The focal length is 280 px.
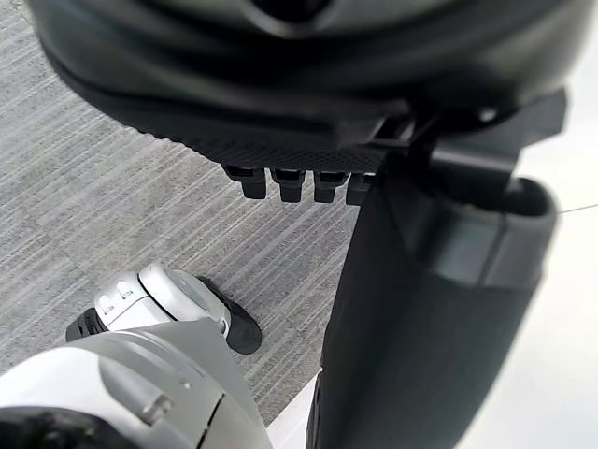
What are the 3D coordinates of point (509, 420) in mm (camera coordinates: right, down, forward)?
(189, 173, 263)

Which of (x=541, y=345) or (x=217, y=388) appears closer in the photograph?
(x=217, y=388)

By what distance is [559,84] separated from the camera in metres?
0.044

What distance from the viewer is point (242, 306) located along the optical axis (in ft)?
1.920

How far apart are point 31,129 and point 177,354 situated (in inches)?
26.65

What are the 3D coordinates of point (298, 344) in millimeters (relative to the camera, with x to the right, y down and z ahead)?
(-27, 229, 601)

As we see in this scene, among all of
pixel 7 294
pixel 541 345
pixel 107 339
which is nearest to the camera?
pixel 107 339

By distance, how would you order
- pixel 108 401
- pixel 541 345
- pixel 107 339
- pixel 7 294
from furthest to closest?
pixel 7 294, pixel 541 345, pixel 107 339, pixel 108 401

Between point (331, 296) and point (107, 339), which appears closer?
point (107, 339)

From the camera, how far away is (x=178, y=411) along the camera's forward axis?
0.100m

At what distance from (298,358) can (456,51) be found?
629mm

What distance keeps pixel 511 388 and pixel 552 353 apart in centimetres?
5.5

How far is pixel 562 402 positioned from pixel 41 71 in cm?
95.1

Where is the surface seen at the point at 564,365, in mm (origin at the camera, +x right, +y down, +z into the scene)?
(245, 122, 265)

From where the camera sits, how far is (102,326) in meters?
0.272

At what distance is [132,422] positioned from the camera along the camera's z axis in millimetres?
84

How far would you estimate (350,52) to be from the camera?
0.041m

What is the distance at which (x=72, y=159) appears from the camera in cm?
54.2

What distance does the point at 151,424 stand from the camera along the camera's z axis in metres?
0.088

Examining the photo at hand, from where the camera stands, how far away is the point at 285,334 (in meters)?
0.598

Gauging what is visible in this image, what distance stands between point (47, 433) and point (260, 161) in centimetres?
9.0
